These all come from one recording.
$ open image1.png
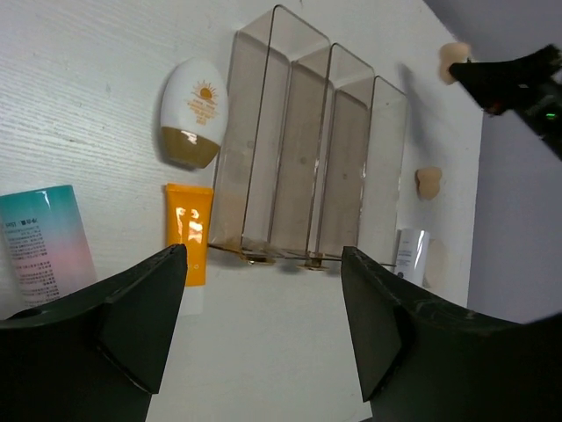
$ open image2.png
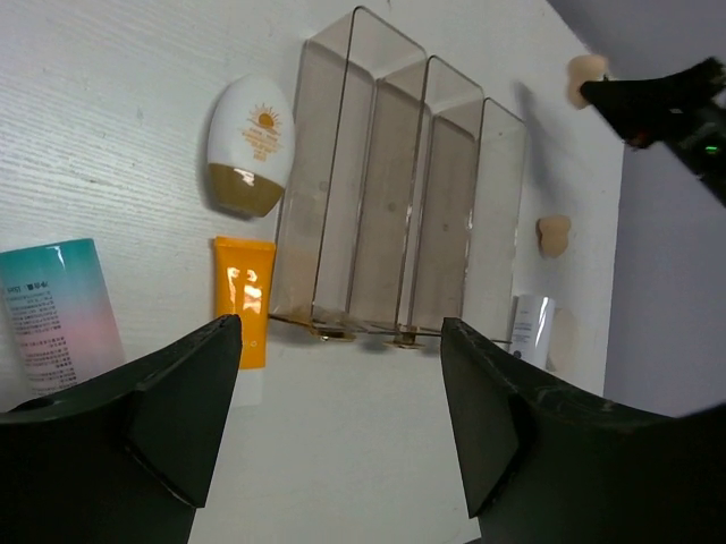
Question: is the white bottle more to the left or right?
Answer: Left.

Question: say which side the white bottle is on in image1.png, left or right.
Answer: Left.

